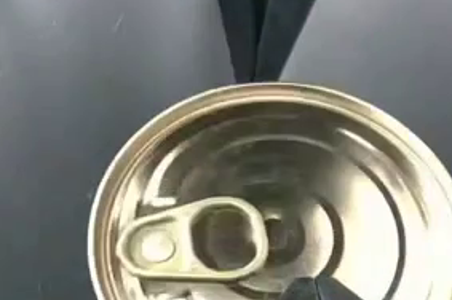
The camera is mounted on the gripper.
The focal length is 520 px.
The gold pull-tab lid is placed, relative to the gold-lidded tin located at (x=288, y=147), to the left in this shot.
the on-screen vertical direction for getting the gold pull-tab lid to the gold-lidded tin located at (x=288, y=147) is up
